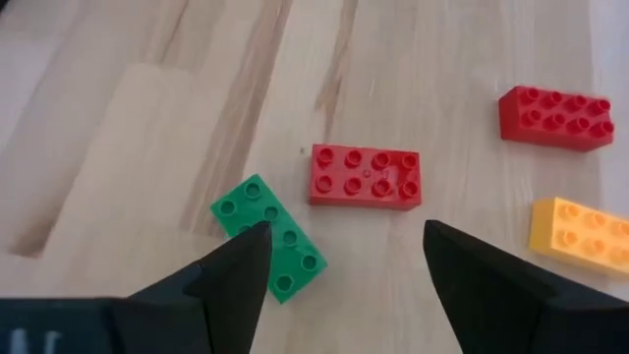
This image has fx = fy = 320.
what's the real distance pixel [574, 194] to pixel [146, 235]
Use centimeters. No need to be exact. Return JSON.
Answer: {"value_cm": 27}
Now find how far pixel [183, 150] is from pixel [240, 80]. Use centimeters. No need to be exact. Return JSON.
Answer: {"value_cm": 6}
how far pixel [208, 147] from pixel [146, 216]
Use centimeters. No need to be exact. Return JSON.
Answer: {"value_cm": 5}
